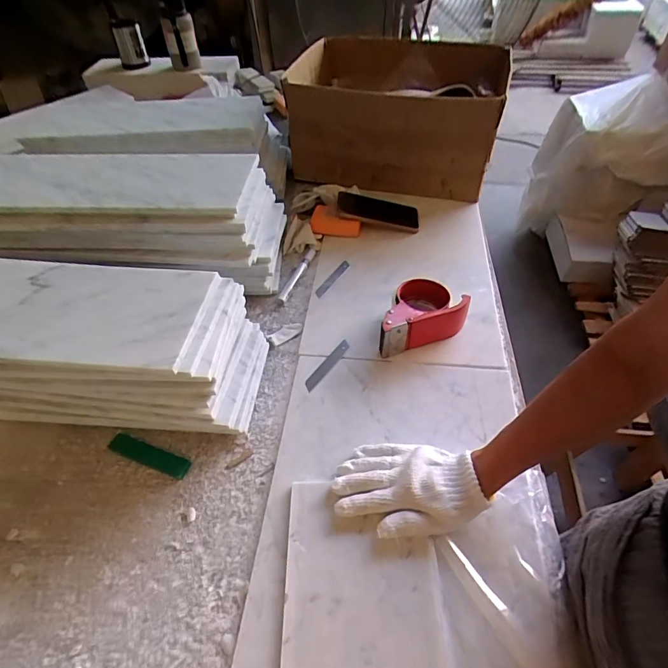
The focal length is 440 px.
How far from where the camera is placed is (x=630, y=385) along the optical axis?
37.4cm

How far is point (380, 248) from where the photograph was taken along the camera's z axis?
799 mm

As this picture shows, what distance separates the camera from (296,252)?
31.98 inches

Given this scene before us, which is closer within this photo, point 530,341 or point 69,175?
point 69,175

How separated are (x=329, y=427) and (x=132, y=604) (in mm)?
283

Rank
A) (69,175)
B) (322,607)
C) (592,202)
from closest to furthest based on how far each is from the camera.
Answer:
(322,607), (69,175), (592,202)

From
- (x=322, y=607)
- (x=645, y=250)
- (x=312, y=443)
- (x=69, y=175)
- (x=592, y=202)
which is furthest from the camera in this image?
(x=592, y=202)

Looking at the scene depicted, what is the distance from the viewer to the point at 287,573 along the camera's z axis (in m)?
0.454

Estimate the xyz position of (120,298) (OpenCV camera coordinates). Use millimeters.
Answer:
(-252, -42, 514)

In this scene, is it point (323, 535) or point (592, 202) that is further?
point (592, 202)

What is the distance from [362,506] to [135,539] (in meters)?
0.265

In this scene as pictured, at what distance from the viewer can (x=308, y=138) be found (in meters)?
0.887

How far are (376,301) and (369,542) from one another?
374mm

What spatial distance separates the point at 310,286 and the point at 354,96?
374mm

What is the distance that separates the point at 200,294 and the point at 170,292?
0.113 feet

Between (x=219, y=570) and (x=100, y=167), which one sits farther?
(x=100, y=167)

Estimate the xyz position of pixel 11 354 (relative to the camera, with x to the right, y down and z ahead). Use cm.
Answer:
(-34.9, 2.2, 47.1)

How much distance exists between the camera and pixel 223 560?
480 millimetres

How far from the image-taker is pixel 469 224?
82.5 centimetres

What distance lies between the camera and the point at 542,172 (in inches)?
66.47

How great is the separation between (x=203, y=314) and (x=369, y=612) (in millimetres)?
359

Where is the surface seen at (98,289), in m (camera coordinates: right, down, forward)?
(-0.287, -0.054, 0.530)

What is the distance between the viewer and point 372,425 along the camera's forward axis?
0.566 m
